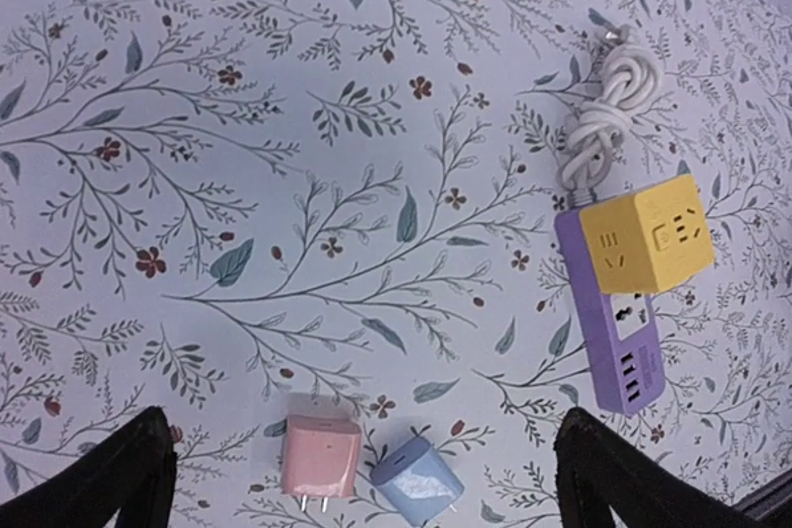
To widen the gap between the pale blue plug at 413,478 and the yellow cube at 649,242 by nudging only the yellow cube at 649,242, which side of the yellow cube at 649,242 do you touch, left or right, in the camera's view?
left
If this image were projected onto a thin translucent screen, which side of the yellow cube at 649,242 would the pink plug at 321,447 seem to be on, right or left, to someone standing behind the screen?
right
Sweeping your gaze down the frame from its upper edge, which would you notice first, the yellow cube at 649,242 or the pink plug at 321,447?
the yellow cube
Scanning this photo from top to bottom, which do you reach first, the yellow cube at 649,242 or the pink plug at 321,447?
the yellow cube
